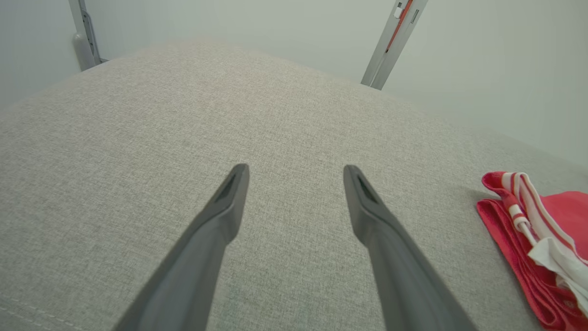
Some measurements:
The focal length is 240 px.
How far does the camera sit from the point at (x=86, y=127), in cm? 21.3 cm
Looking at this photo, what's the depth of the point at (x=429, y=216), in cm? 22.7 cm
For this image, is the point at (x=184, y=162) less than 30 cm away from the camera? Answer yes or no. yes
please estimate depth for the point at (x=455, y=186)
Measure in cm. 26.6 cm
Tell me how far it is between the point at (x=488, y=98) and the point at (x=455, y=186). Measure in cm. 68.5 cm
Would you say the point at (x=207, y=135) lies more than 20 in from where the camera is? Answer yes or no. no
